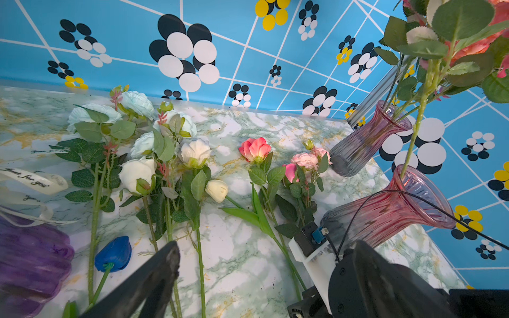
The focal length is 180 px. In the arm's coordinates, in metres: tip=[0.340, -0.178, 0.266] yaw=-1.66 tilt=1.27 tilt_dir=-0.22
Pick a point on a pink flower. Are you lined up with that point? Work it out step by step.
Pink flower: at (255, 149)
Spot straight below the gripper: (196, 304)
Error right in the picture ≈ 0.061 m
Error up in the picture ≈ 0.268 m
Picture right, in the arm's axes = (cos(yaw), sin(yaw)) = (cos(-1.66), sin(-1.66)) = (-0.089, -0.996)
Picture up, in the arm's axes = (-sin(yaw), cos(yaw)) = (0.996, -0.089)
Move = error right × picture right + error up × picture up = 0.061 × (-0.089, -0.996) + 0.268 × (0.996, -0.089) = (0.261, -0.085) m
Goal = tip + move = (0.340, -0.178) + (0.261, -0.085) = (0.601, -0.263) m
Length of the move = √(0.261² + (-0.085)²) = 0.274 m
Lined up (within 0.02 m)? 0.274 ≥ 0.02, so no
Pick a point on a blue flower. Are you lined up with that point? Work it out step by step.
Blue flower: at (115, 253)
Spot straight below the gripper: (196, 304)
Error right in the picture ≈ -0.121 m
Error up in the picture ≈ 0.044 m
Picture right, in the arm's axes = (cos(yaw), sin(yaw)) = (cos(-1.66), sin(-1.66)) = (-0.089, -0.996)
Picture up, in the arm's axes = (-sin(yaw), cos(yaw)) = (0.996, -0.089)
Move = error right × picture right + error up × picture up = -0.121 × (-0.089, -0.996) + 0.044 × (0.996, -0.089) = (0.055, 0.117) m
Goal = tip + move = (0.340, -0.178) + (0.055, 0.117) = (0.395, -0.061) m
Length of the move = √(0.055² + 0.117²) = 0.129 m
Lined up (within 0.02 m)? 0.129 ≥ 0.02, so no
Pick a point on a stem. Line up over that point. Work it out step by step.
Stem: at (145, 200)
Spot straight below the gripper: (196, 304)
Error right in the picture ≈ -0.119 m
Error up in the picture ≈ 0.124 m
Picture right, in the arm's axes = (cos(yaw), sin(yaw)) = (cos(-1.66), sin(-1.66)) = (-0.089, -0.996)
Picture up, in the arm's axes = (-sin(yaw), cos(yaw)) = (0.996, -0.089)
Move = error right × picture right + error up × picture up = -0.119 × (-0.089, -0.996) + 0.124 × (0.996, -0.089) = (0.134, 0.107) m
Goal = tip + move = (0.340, -0.178) + (0.134, 0.107) = (0.474, -0.071) m
Length of the move = √(0.134² + 0.107²) = 0.171 m
Lined up before the move (within 0.02 m)? 0.171 ≥ 0.02, so no
